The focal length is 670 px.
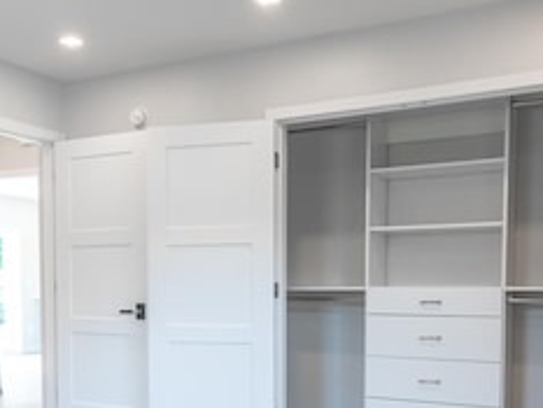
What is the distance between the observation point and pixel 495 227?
163 inches

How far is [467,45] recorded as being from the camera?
3.95 meters

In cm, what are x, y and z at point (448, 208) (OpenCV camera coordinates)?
(107, 6, 443)

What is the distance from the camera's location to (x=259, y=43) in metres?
4.35

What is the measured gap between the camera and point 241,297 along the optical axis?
3.98 meters

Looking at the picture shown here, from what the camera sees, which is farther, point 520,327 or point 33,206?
point 33,206

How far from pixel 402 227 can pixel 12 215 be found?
8218 millimetres

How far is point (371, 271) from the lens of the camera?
4.26m

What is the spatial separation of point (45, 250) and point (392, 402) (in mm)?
2541

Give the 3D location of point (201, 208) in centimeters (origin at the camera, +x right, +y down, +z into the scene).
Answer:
(-44, 4, 409)

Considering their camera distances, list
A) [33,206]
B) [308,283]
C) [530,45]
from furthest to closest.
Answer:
[33,206], [308,283], [530,45]

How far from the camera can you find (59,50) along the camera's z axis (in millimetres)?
4204

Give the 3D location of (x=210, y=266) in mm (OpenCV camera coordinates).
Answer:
(-381, 392, 4037)

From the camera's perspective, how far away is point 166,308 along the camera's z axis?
4.06m

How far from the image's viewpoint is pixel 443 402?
392 centimetres

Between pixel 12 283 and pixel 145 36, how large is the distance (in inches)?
303

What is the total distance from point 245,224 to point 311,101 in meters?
0.86

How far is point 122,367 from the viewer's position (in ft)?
14.0

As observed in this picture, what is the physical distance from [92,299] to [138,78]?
1.55m

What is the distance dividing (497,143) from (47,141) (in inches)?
114

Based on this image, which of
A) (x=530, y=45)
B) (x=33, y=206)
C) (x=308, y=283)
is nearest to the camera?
(x=530, y=45)
